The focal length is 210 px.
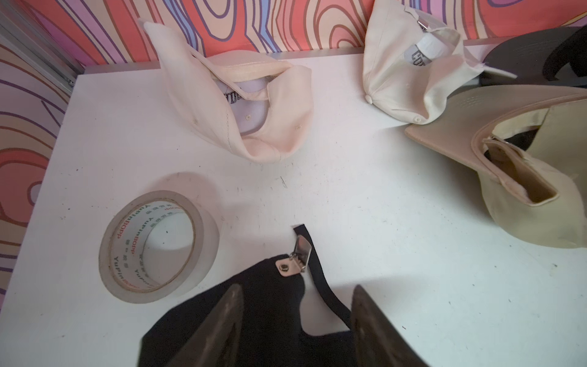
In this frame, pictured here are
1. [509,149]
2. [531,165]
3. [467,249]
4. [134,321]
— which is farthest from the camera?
[467,249]

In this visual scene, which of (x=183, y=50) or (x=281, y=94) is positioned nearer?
(x=183, y=50)

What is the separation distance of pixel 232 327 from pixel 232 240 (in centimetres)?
15.8

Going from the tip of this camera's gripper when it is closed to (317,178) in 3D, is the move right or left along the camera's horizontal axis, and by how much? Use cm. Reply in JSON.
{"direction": "right", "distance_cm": 3.0}

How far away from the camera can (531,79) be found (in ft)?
0.993

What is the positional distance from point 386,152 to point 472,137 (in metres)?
0.092

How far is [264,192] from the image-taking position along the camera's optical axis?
263 mm

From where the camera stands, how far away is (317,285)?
0.225 metres

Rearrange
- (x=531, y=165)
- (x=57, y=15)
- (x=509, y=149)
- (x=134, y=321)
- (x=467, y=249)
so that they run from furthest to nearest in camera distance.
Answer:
(x=57, y=15) > (x=467, y=249) > (x=134, y=321) > (x=509, y=149) > (x=531, y=165)

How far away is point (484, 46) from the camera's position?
1.229 ft

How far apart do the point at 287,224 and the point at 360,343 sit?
176 mm

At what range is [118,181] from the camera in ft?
0.862

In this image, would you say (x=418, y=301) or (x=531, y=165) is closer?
(x=531, y=165)

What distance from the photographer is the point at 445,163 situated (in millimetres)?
283

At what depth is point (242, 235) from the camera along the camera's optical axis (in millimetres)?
243

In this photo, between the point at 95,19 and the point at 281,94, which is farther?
the point at 95,19

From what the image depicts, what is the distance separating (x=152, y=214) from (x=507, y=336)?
1.301 feet

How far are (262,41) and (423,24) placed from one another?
26.0 centimetres

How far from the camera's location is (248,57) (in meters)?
0.336

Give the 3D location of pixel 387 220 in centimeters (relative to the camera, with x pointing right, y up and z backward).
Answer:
(11.5, -4.7, -25.3)

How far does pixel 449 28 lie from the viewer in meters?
0.315

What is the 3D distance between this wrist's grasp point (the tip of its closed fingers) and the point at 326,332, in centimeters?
15.4

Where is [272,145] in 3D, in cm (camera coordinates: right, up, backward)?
(-2.7, 3.9, -25.0)

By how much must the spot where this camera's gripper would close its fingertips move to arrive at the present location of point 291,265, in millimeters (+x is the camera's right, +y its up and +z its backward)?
(-3, -40, -135)

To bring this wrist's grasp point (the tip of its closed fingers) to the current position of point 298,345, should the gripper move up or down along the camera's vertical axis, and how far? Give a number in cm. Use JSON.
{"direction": "down", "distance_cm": 10.3}

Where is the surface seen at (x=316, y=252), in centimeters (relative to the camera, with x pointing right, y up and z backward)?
(2.6, -7.8, -23.9)

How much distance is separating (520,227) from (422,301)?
0.114 m
